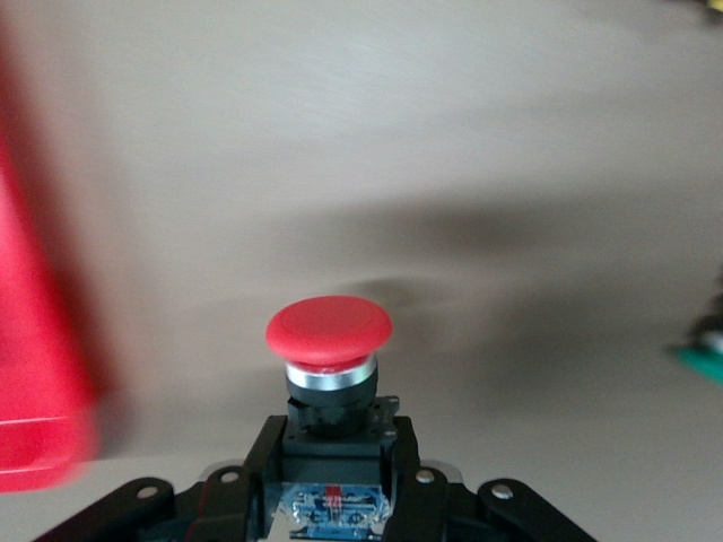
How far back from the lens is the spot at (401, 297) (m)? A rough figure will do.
0.20 m
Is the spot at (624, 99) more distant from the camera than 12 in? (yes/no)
No
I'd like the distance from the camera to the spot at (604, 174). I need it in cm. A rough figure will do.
18 cm
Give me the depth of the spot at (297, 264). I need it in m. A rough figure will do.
0.21 m
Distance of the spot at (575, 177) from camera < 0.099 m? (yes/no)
No
